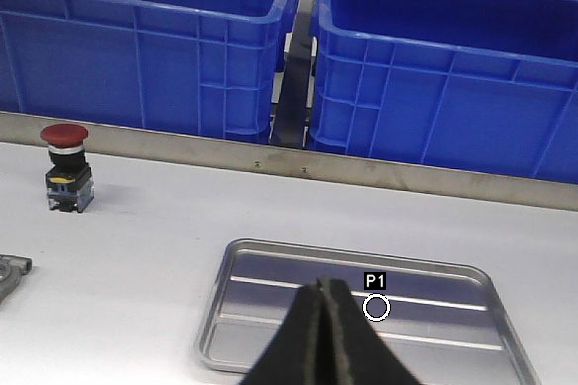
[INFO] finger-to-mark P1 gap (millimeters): 289
